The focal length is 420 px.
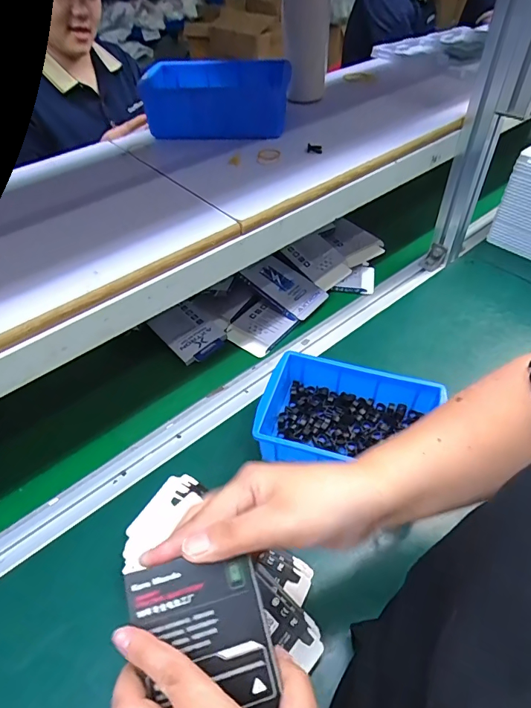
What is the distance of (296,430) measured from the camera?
1.673ft

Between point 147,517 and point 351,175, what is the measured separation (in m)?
0.45

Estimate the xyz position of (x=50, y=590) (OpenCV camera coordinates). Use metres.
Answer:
(-0.209, 0.230, 0.410)

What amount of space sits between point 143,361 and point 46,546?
0.26 meters

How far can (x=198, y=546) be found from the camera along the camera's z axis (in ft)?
0.79

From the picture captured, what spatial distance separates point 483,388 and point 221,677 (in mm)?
248

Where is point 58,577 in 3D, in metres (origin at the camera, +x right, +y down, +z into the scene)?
(-0.205, 0.221, 0.418)

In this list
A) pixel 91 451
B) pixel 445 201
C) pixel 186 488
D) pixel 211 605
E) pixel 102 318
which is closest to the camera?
pixel 211 605

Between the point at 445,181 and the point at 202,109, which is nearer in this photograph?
the point at 202,109

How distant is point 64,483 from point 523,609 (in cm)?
47.5

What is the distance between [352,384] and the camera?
52.9 centimetres

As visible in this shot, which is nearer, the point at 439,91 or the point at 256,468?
the point at 256,468

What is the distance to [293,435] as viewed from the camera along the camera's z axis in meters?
0.51

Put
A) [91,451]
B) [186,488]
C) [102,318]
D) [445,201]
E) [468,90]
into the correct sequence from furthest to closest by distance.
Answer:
[445,201]
[468,90]
[91,451]
[186,488]
[102,318]

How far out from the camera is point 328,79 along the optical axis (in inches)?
28.67

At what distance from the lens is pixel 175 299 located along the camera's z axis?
1.385ft

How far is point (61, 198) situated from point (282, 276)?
328mm

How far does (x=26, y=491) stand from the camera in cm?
48.2

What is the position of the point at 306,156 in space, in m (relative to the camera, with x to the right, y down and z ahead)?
(0.052, -0.252, 0.540)

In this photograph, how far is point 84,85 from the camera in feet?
3.01

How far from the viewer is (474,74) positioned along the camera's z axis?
674 mm

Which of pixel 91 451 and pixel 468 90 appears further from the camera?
pixel 468 90

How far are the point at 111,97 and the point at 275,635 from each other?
3.579 feet
